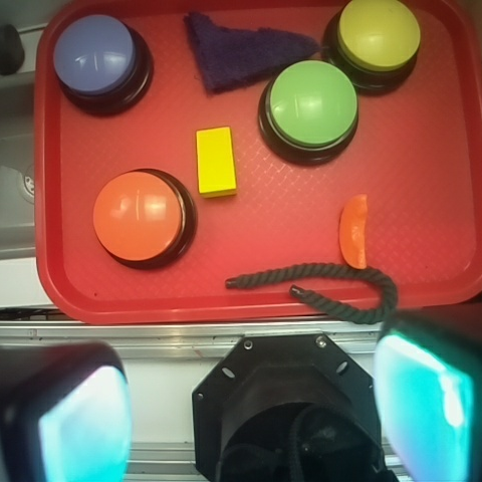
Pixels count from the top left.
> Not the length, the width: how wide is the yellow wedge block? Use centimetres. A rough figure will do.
I'd estimate 3 centimeters.
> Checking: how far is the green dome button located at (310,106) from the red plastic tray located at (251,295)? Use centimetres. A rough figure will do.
Straight line: 16 centimeters.
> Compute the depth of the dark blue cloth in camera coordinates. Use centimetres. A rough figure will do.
Its depth is about 28 centimeters.
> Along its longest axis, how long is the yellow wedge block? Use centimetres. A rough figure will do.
It's 6 centimeters long.
